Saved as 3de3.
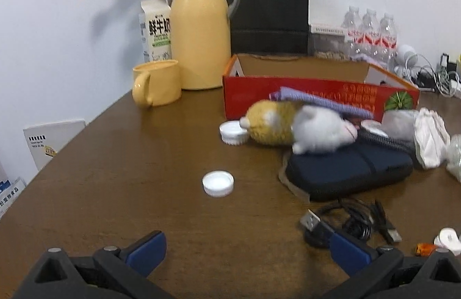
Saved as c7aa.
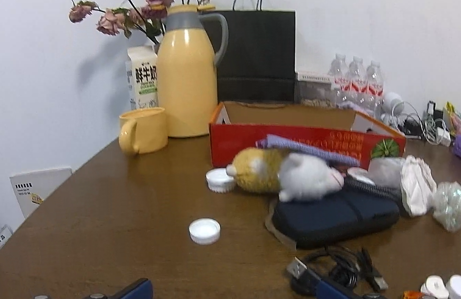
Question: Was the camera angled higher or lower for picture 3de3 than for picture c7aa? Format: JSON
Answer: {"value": "lower"}

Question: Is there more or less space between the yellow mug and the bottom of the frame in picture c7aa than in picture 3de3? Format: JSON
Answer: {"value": "less"}

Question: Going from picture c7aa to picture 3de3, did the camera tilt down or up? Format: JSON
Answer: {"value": "down"}

